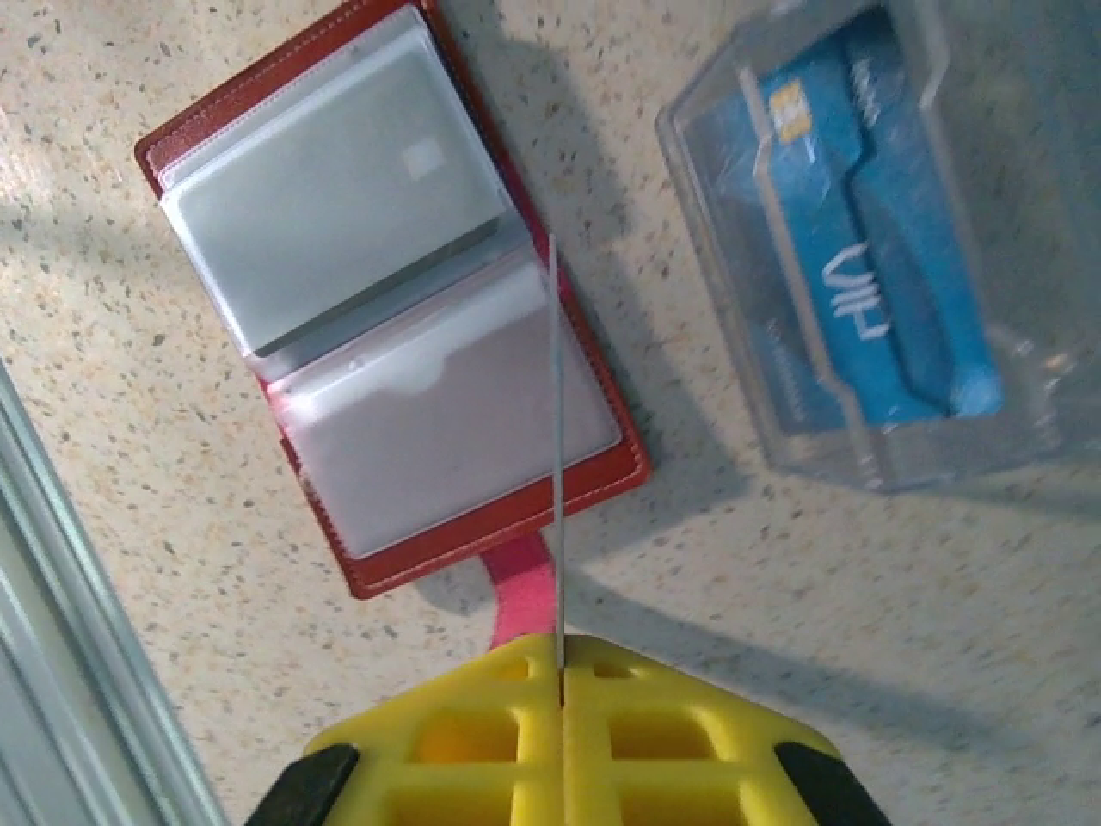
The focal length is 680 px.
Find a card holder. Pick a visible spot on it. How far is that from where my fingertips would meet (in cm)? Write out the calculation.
Where the fingertips would meet: pixel (563, 670), depth: about 9.3 cm
Card holder: pixel (346, 202), depth: about 19.0 cm
Ahead = object depth - fingertip depth = 19.0 - 9.3 = 9.7 cm
Right of the fingertips: about -6.0 cm
Down from the fingertips: about -9.6 cm
Total distance = sqrt(ahead^2 + right^2 + down^2) = sqrt(9.7^2 + (-6.0)^2 + (-9.6)^2) = 14.9 cm
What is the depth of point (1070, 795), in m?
0.19
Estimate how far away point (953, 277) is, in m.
0.14
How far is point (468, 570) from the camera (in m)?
0.22
